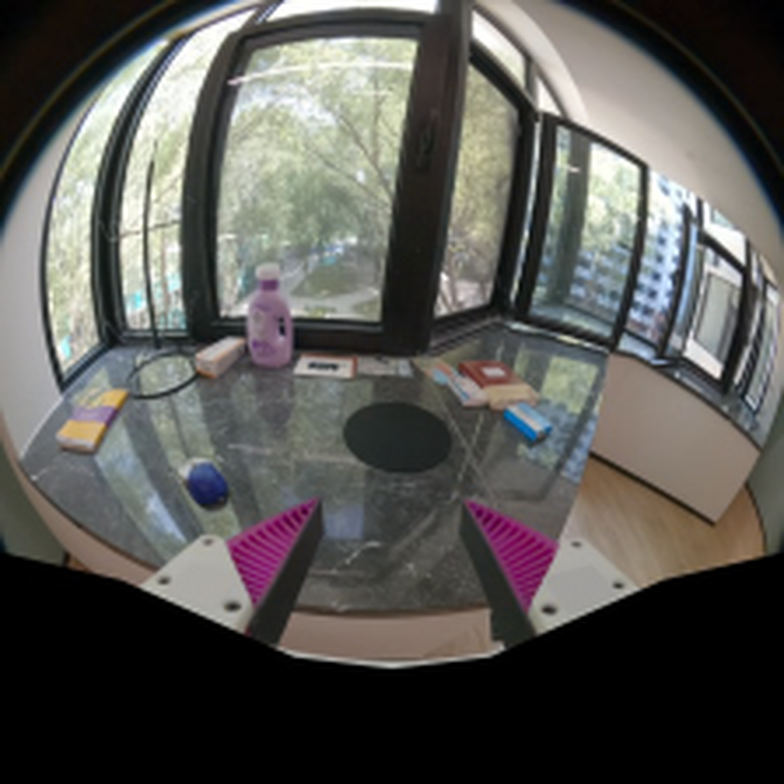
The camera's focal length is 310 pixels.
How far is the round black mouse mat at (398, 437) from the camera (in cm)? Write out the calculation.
Real size ≈ 21.5 cm
Edges: (344, 437), (449, 437)
Apparent size = 449 - 344 = 105 px
Depth = focal length × real size / apparent size = 310 × 21.5 / 105 = 63.5 cm
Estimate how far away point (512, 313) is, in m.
1.38
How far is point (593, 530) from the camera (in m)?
1.37
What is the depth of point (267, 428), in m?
0.58
